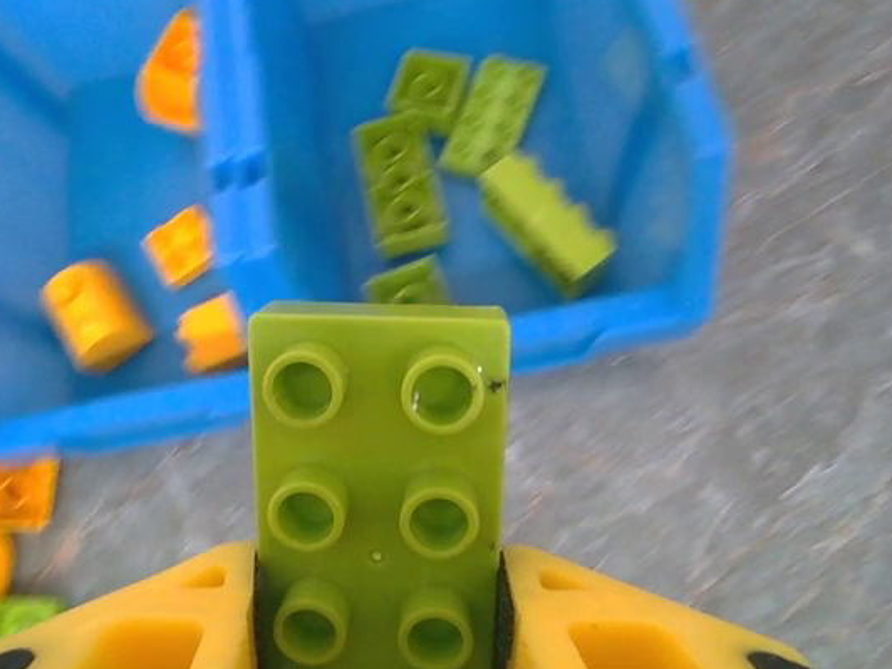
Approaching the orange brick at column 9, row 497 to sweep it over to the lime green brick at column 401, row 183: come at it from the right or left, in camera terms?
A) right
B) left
B
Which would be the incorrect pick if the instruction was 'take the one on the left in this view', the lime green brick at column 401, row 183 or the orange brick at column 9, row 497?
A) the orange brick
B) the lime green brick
B
